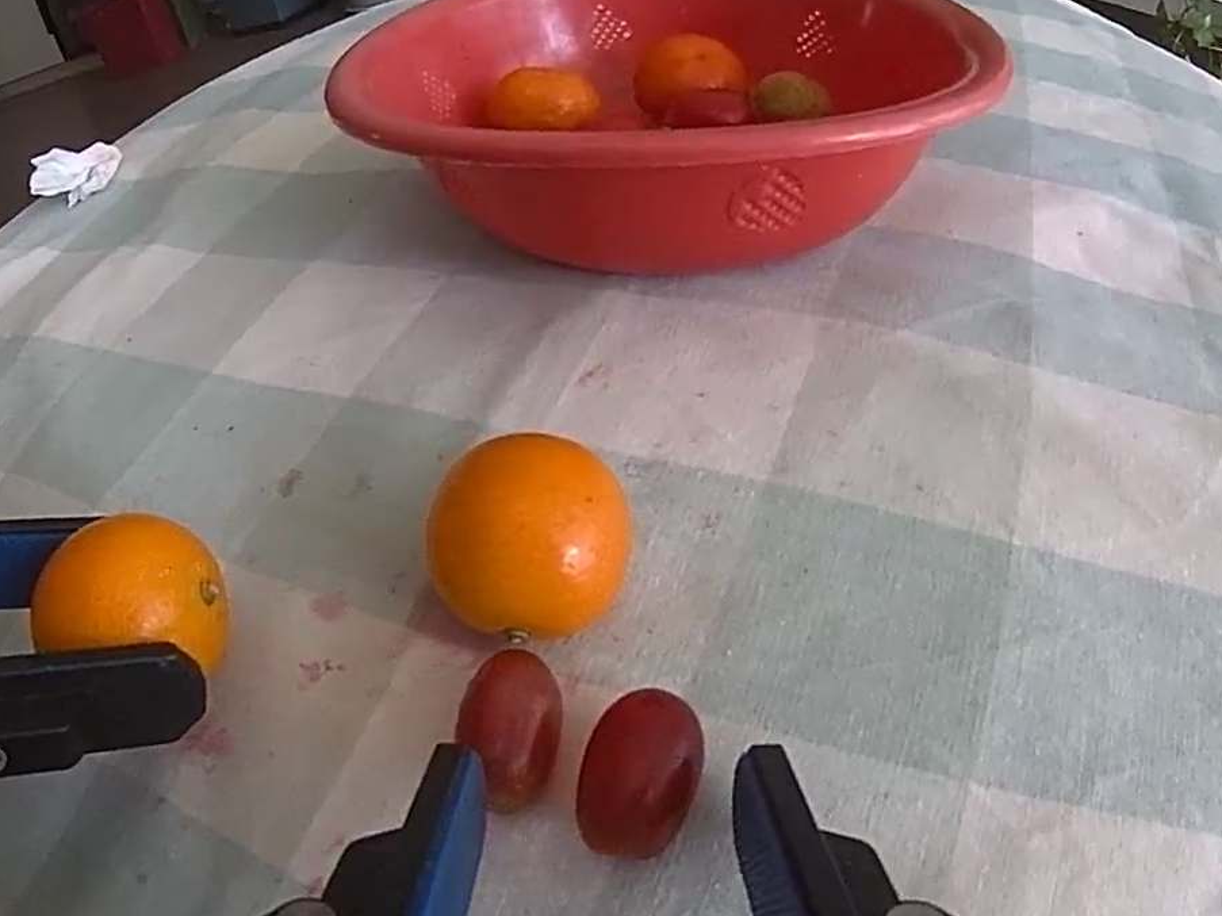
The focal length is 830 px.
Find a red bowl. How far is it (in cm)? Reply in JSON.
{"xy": [907, 61], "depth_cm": 21.9}
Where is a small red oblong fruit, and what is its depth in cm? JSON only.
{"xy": [643, 757], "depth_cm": 12.4}
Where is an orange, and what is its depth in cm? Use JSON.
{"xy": [531, 518], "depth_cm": 13.6}
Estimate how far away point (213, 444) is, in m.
0.201
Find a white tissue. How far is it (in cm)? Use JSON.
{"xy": [64, 171], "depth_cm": 30.6}
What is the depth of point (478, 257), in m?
0.232
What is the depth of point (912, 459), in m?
0.169
